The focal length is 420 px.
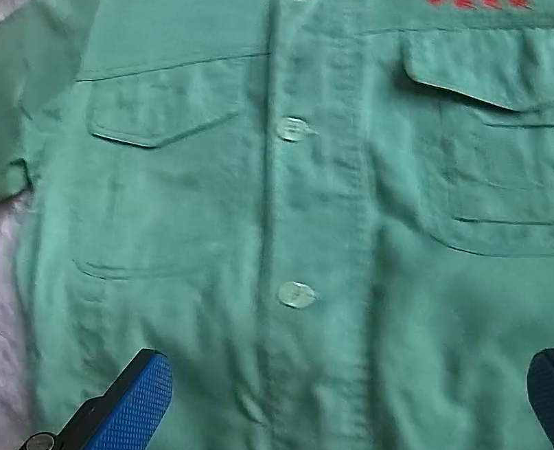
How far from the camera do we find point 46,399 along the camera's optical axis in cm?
30.9

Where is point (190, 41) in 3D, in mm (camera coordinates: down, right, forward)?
(-148, -75, 319)

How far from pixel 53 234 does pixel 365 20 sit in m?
0.306

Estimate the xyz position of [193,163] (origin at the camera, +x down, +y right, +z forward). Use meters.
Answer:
(-0.044, -0.062, 0.303)

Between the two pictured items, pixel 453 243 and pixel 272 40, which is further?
pixel 272 40

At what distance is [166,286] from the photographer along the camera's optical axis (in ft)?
0.952

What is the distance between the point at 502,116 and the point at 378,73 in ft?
0.288

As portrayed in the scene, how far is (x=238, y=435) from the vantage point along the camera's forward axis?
252mm

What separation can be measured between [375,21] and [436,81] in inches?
2.58

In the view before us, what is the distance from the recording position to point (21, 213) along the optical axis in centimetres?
35.0

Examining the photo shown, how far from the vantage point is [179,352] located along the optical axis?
0.275 metres

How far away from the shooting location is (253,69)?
0.297m

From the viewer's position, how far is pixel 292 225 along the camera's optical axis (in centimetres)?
26.5

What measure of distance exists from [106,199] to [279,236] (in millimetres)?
155

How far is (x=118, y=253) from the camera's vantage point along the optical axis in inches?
12.34

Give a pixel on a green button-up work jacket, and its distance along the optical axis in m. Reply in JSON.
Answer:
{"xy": [359, 191], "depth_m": 0.262}
